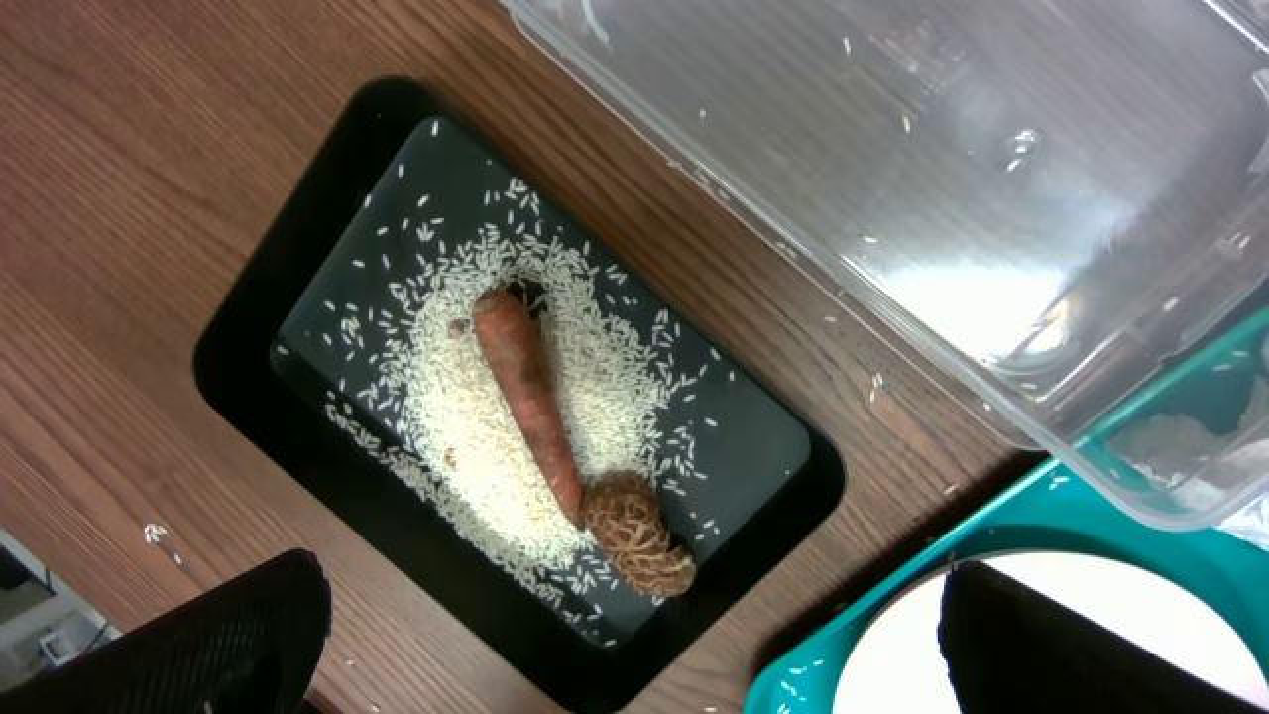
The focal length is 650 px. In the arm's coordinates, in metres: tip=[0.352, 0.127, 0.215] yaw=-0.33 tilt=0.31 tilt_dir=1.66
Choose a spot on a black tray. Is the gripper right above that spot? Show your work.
Black tray: pixel (270, 373)
Going straight down, the gripper lands at: (695, 353)
Gap right in the image ≈ -0.228 m
Gap up in the image ≈ -0.019 m
Image right, in the arm's axes = (cos(yaw), sin(yaw)) = (cos(-0.33), sin(-0.33)) = (0.946, -0.324)
Image up, in the arm's axes = (-sin(yaw), cos(yaw)) = (0.324, 0.946)
Move = gap right × image right + gap up × image up = -0.228 × (0.946, -0.324) + (-0.019) × (0.324, 0.946) = (-0.222, 0.056) m
Target = tip + move = (0.352, 0.127) + (-0.222, 0.056) = (0.130, 0.183) m
Length of the move = √((-0.222)² + 0.056²) = 0.229 m
Lined up (within 0.02 m)? 0.229 ≥ 0.02, so no
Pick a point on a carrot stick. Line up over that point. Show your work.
Carrot stick: pixel (500, 316)
Going straight down, the gripper lands at: (695, 353)
Gap right in the image ≈ -0.089 m
Gap up in the image ≈ 0.018 m
Image right, in the arm's axes = (cos(yaw), sin(yaw)) = (cos(-0.33), sin(-0.33)) = (0.946, -0.324)
Image up, in the arm's axes = (-sin(yaw), cos(yaw)) = (0.324, 0.946)
Move = gap right × image right + gap up × image up = -0.089 × (0.946, -0.324) + 0.018 × (0.324, 0.946) = (-0.078, 0.046) m
Target = tip + move = (0.352, 0.127) + (-0.078, 0.046) = (0.274, 0.173) m
Length of the move = √((-0.078)² + 0.046²) = 0.091 m
Lined up before the move (within 0.02 m)? 0.091 ≥ 0.02, so no
